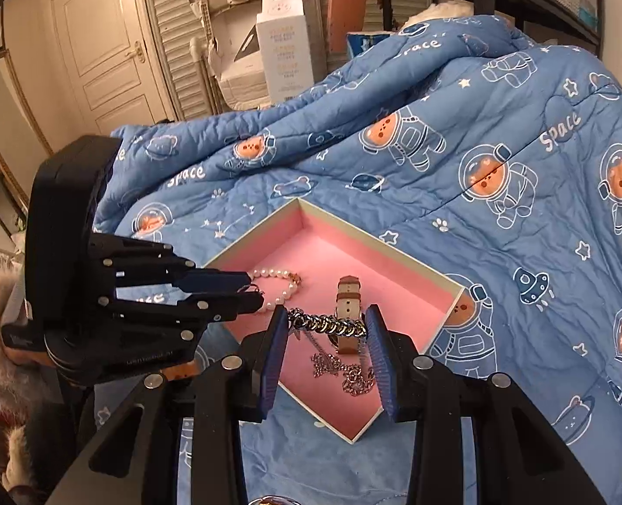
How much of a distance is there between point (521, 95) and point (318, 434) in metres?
0.39

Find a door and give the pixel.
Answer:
(104,48)

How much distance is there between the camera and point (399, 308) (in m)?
0.24

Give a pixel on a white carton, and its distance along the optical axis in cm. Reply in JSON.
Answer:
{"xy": [284, 43], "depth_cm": 47.0}

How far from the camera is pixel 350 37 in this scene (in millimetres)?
443

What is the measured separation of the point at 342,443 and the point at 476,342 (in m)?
0.15

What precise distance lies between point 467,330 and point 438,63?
35.3 centimetres

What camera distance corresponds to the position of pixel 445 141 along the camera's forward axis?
0.27m

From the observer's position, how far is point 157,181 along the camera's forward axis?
38.8 cm

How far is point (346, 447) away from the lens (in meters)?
0.17

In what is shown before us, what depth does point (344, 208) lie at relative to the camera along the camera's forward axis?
0.34 m

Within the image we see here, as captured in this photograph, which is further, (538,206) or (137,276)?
(538,206)

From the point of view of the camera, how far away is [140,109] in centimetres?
161.6

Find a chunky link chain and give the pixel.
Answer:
[328, 326]

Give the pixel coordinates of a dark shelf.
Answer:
(544, 0)

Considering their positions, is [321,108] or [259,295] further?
[321,108]

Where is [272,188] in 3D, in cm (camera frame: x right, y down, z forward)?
(-5.7, -9.4, 38.2)

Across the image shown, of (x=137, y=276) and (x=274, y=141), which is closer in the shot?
(x=137, y=276)

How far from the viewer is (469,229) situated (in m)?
0.28

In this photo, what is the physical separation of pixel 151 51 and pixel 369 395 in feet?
7.62

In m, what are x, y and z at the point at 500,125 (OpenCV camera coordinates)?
(0.213, -0.143, 0.222)
